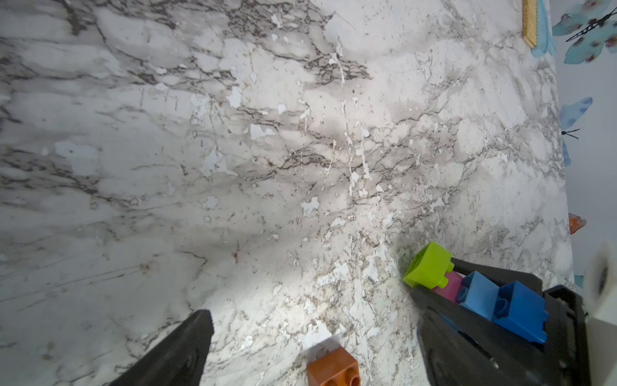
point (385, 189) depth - 19.7 cm
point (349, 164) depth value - 17.9 cm
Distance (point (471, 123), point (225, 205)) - 31.0 cm
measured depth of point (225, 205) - 13.1 cm
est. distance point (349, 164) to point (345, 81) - 6.5 cm
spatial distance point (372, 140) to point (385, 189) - 4.3 cm
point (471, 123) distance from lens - 27.8 cm
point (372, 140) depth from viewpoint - 19.3 cm
